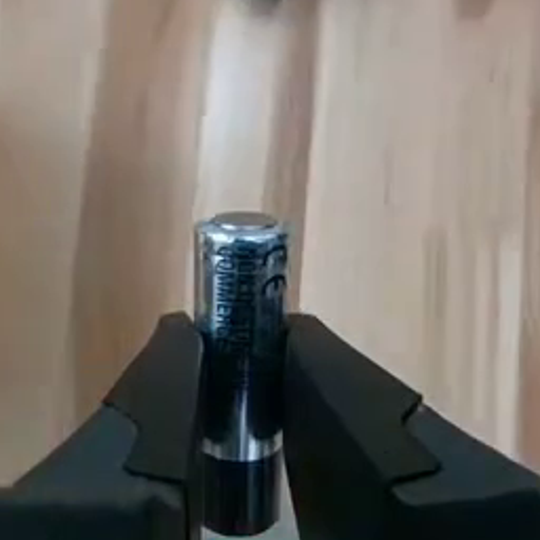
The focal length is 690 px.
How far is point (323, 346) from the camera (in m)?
0.092
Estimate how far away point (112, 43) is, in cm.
27.4
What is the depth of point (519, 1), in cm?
28.3
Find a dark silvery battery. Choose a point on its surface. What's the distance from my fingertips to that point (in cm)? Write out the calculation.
Where the fingertips would meet: at (249, 351), depth: about 11.0 cm
Dark silvery battery: at (241, 302), depth: about 9.2 cm
Ahead = object depth - fingertip depth = 9.2 - 11.0 = -1.8 cm
Right of the fingertips: about -0.3 cm
Down from the fingertips: about -1.0 cm
Distance = sqrt(ahead^2 + right^2 + down^2) = sqrt((-1.8)^2 + (-0.3)^2 + (-1.0)^2) = 2.1 cm
